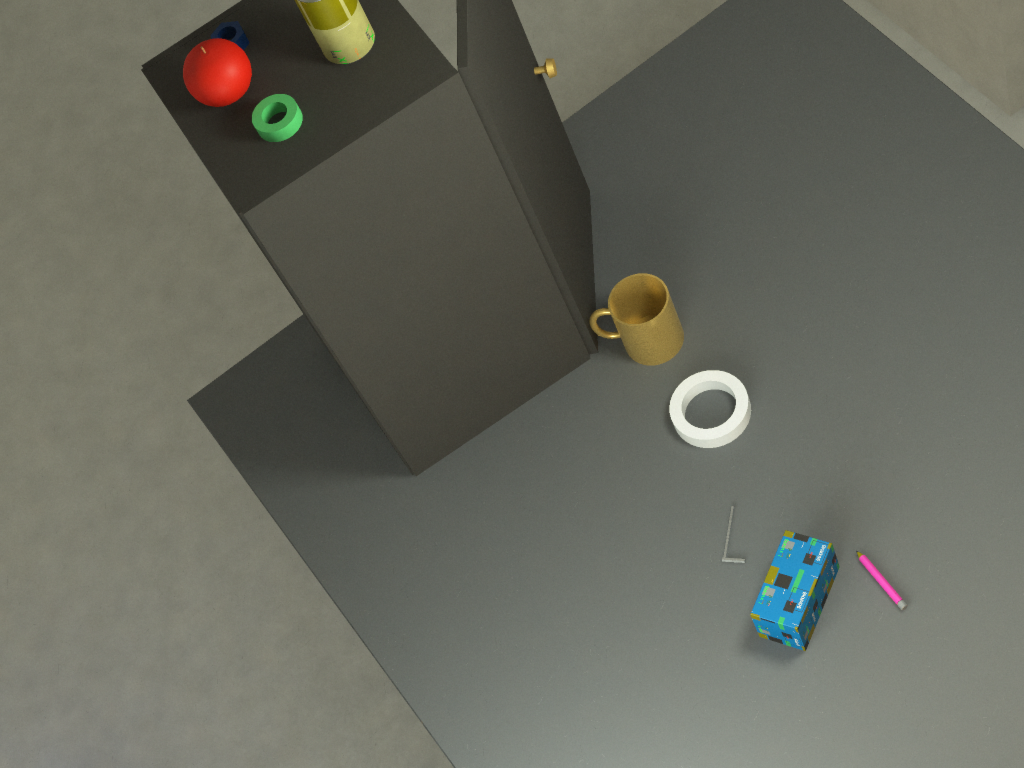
Q: distance between the hex key at (728, 540) and the pen at (882, 581)? A rough figure will do. Answer: 0.2 meters
Let me know the depth of the box at (795, 590). A rough figure will do. Answer: 2.6 meters
In this picture, how far from the camera is the pen at (882, 581)? A rough figure will do. Answer: 2.6 meters
Work out how far the spot at pixel (270, 429) is from the box at (795, 590). A rough figure will do. Answer: 0.9 meters
Tell me how far into the scene the hex key at (728, 540) sits, measured from the camera. A rough figure will do. Answer: 2.7 meters
Depth of the spot at pixel (858, 105) from the viewer? A rough figure will do. Answer: 3.0 meters
In terms of depth, which comes first from the camera: the spot at pixel (676, 422) or the spot at pixel (370, 736)? Answer: the spot at pixel (676, 422)
distance from camera to the spot at pixel (409, 216)? A rough figure will do. Answer: 2.5 meters
